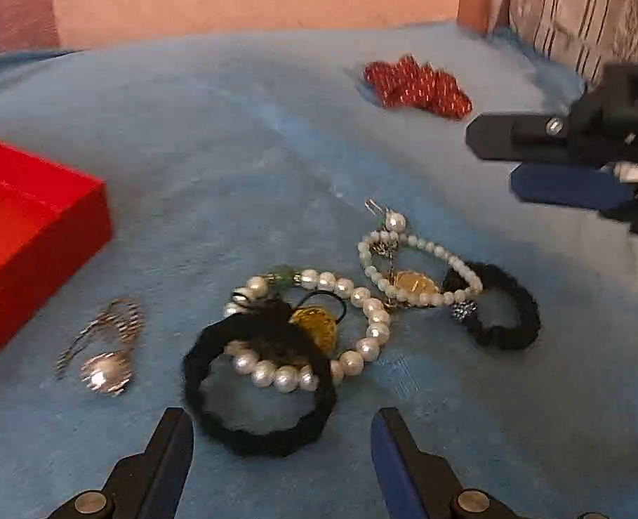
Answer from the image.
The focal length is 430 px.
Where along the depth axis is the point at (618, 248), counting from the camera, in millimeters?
275
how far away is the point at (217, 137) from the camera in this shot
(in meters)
0.291
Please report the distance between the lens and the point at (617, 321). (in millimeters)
216
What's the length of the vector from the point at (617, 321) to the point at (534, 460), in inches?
4.9
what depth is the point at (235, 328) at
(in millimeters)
164
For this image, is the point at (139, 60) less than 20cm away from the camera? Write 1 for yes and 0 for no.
0
